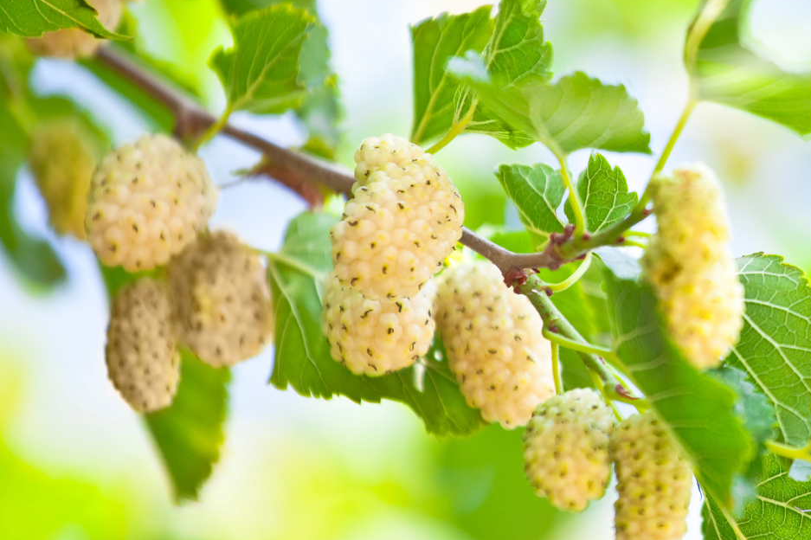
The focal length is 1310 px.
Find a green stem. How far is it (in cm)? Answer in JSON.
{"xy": [454, 130], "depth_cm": 18.7}
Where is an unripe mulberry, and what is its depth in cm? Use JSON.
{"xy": [694, 266], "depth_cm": 15.2}
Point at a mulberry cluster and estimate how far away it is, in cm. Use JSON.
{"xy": [388, 257], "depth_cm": 16.7}
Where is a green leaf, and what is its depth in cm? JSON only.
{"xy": [730, 0], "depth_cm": 15.4}
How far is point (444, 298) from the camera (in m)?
0.198
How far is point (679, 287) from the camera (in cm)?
15.2
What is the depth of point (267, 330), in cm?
21.0
